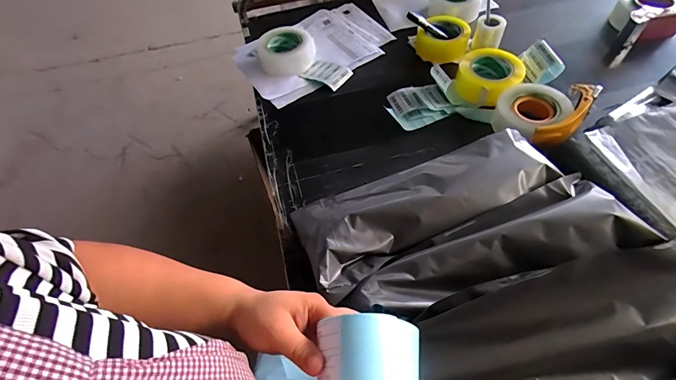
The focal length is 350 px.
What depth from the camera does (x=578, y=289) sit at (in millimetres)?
397

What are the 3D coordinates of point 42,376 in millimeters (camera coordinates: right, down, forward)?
(-149, 94, 176)

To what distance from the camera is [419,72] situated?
76.3 centimetres

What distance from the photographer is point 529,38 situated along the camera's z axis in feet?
2.645

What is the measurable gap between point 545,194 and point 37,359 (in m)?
0.582

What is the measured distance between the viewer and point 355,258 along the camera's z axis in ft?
1.615

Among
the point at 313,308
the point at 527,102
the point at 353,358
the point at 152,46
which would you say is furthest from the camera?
the point at 152,46

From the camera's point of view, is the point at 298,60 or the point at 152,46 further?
the point at 152,46

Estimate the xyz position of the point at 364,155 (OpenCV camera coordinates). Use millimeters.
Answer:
(50, -64, 647)

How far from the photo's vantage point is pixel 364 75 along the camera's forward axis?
2.542ft

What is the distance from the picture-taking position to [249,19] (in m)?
0.938

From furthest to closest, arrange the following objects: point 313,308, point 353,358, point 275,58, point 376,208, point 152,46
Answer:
1. point 152,46
2. point 275,58
3. point 376,208
4. point 313,308
5. point 353,358

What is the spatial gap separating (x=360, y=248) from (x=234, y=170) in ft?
4.479

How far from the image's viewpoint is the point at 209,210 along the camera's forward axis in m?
1.881

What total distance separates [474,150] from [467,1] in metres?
0.495

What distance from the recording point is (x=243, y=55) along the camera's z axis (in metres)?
0.863

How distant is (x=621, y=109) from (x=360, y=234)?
0.544 metres

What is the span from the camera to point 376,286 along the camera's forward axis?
0.442 meters

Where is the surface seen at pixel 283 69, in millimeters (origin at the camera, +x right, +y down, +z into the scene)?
(-124, -273, 789)

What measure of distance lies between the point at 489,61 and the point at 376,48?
25.6cm

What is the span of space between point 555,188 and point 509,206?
83 mm

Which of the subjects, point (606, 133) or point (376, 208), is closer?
point (376, 208)

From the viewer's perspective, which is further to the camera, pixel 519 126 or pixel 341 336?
pixel 519 126
